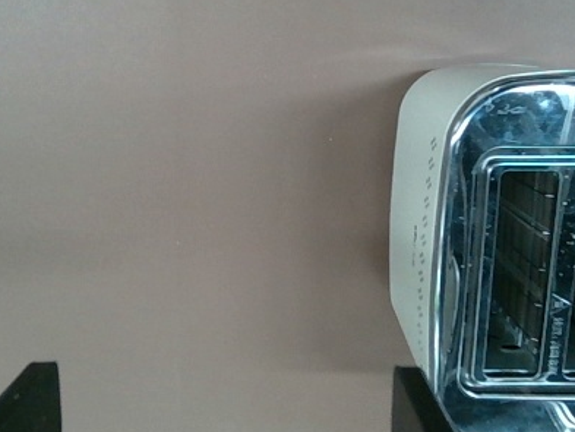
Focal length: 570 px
In three-dimensional space, how far apart are the point at (192,321) and the point at (350,158) (cm)?
Roughly 22.2 centimeters in a straight line.
In three-dimensional space, how far apart are the point at (174,419) and the point at (100,290) (cm)?
Roughly 15.8 centimeters in a straight line.
In three-dimensional space, how far apart are the point at (120,270) and the point at (261,401) (cm)?
Roughly 19.6 centimeters in a straight line.
Quick one: depth of the point at (120,270) (cm)?
It's 55.0 centimeters away.
Along the viewing direction, how far away is the point at (174,419) (cm)?
The point at (174,419) sits about 59.7 centimeters away.
What depth does the camera see the point at (261,401) at (cm)?
Depth: 59.2 centimeters.
Find out if the point at (100,290) is farther than 90 centimeters from the camera
No
Give me the range from the camera to the point at (359,280). I need it in cm.
It's roughly 55.4 centimeters from the lens.
